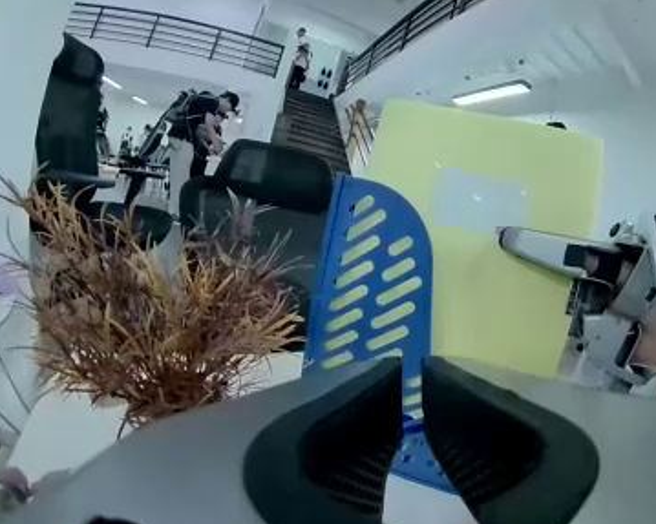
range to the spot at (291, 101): 523 cm
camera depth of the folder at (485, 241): 23 cm
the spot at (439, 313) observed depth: 25 cm
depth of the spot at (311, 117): 497 cm
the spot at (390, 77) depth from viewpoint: 335 cm
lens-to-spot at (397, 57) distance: 304 cm
